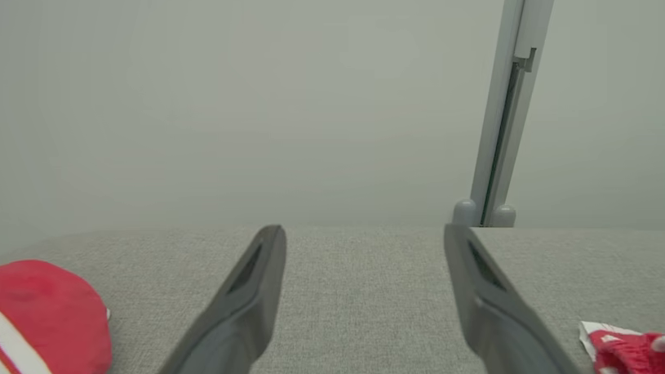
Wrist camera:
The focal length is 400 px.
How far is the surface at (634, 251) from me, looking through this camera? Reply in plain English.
Roughly 0.349 m.
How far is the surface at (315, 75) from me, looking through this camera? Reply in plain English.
Roughly 0.633 m.
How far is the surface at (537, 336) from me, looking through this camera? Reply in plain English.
Roughly 0.066 m.
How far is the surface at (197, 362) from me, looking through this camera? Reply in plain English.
Roughly 0.066 m.
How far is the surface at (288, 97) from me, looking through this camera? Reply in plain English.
Roughly 0.651 m.
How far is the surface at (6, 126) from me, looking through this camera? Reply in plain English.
Roughly 0.699 m.
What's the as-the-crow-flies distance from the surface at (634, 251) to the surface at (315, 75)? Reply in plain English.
It's about 0.481 m.
